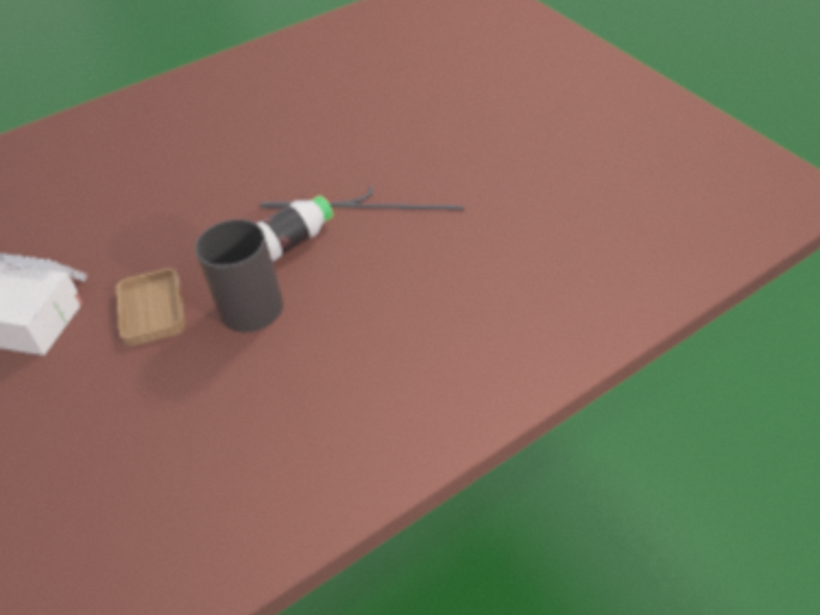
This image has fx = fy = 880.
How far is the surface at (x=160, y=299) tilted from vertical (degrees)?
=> around 90 deg
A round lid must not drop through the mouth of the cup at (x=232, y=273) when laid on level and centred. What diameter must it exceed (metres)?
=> around 0.07 m
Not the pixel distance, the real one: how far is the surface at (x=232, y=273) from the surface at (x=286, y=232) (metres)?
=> around 0.14 m
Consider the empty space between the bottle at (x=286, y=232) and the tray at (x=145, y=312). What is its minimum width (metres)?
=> around 0.09 m
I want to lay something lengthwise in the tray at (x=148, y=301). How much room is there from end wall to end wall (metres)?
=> around 0.09 m
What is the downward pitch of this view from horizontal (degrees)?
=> around 47 deg
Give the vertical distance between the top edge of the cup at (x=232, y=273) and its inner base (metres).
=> around 0.10 m
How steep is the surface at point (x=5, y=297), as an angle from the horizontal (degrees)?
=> around 0 deg
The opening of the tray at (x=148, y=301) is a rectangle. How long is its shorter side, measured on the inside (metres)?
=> around 0.06 m
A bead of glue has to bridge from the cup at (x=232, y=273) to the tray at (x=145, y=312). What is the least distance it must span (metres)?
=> around 0.04 m
